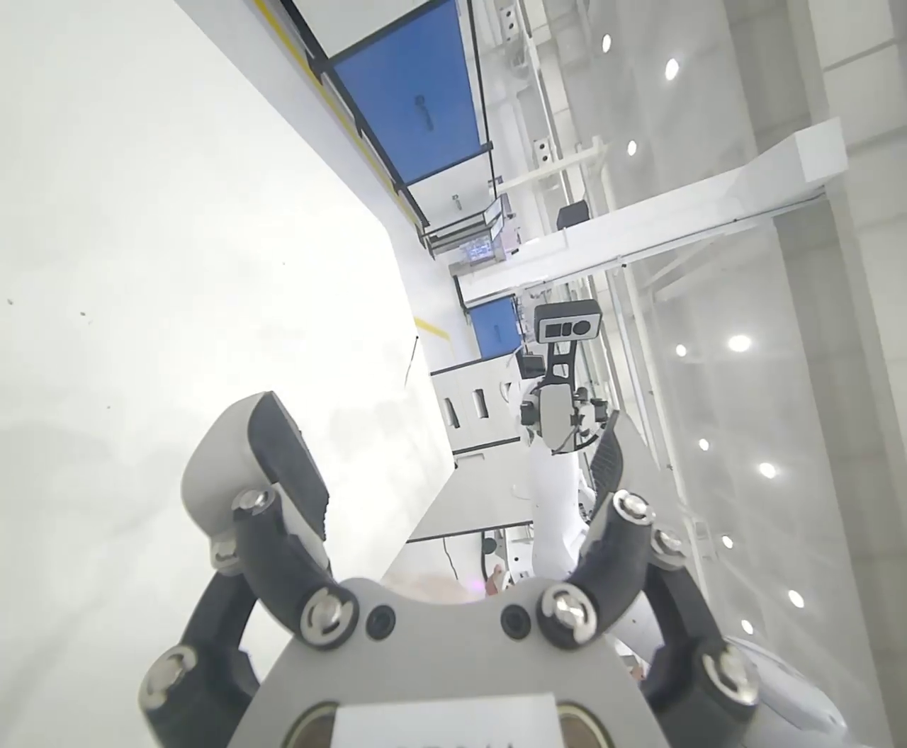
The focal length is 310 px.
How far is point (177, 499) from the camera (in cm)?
18.1
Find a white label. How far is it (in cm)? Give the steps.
Position in the image: (499, 720)
Opposite edges: (335, 721), (558, 721)
Apparent size = 558 - 335 = 223 px
Physical size ≈ 3.3 cm
Depth = focal length · physical size / apparent size = 310 · 3.3 / 223 = 4.6 cm
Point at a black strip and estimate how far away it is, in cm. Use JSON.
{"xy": [486, 149], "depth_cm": 259.2}
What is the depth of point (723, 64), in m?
2.571
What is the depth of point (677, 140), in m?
3.114
